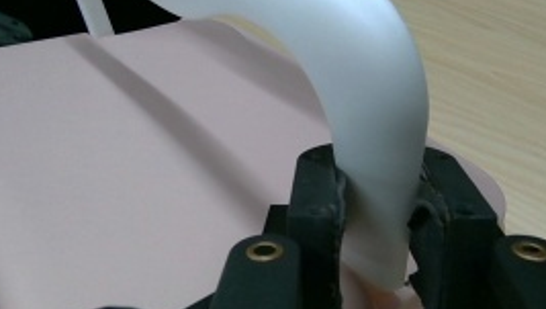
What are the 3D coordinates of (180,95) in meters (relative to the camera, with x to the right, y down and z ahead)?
(-0.038, -0.025, 0.198)

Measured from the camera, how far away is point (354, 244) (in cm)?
10.4

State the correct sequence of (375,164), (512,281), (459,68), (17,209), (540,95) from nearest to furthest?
(512,281) → (375,164) → (17,209) → (540,95) → (459,68)

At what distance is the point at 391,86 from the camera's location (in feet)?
0.248

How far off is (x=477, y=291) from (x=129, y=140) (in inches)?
5.47

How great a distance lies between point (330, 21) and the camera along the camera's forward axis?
76mm

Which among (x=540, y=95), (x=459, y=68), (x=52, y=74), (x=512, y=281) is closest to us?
(x=512, y=281)

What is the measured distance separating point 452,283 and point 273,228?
0.111 feet

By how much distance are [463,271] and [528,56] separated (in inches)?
15.52

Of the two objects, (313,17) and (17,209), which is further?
(17,209)

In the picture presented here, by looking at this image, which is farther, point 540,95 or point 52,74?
point 540,95

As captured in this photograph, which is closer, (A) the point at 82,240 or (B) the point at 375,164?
(B) the point at 375,164

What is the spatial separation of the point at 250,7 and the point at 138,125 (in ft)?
0.346

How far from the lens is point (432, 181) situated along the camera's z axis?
0.084 metres

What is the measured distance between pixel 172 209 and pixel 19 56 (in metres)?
0.141

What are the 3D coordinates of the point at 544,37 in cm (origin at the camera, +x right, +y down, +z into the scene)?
(26.4, -11.4, 39.8)

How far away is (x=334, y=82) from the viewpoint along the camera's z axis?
0.081 meters

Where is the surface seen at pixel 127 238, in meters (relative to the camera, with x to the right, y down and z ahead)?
(-0.037, 0.022, 0.122)

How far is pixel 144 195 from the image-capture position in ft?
0.468

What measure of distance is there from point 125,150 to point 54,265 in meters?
0.063

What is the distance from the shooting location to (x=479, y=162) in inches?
13.11

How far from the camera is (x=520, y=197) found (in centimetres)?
30.5

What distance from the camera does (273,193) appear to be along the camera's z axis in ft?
0.446
